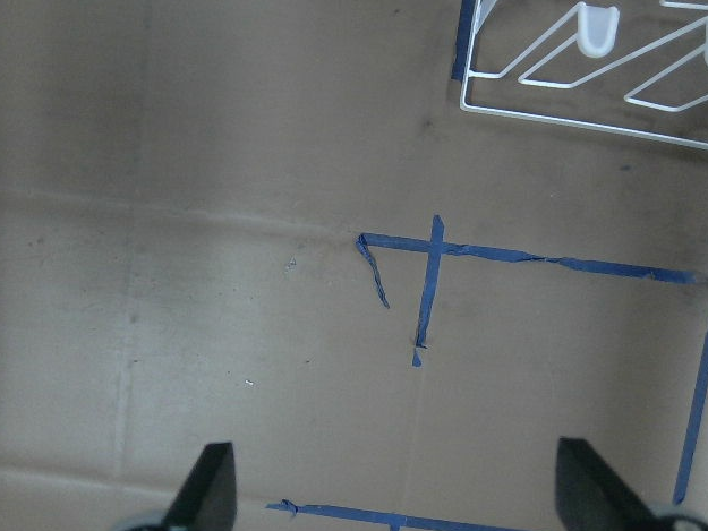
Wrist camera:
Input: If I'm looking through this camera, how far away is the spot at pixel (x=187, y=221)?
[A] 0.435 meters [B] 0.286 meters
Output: [A] 0.435 meters
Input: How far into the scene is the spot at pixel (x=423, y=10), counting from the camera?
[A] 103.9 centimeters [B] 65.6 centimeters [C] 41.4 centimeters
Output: [C] 41.4 centimeters
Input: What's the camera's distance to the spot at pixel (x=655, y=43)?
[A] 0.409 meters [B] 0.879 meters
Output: [A] 0.409 meters
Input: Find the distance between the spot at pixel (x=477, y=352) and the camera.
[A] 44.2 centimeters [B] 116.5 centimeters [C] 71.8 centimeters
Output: [A] 44.2 centimeters
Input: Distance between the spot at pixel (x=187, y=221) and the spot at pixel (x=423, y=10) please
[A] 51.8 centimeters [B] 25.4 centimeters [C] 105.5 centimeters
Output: [B] 25.4 centimeters
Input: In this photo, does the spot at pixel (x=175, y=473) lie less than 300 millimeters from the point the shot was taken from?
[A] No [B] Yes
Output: [A] No
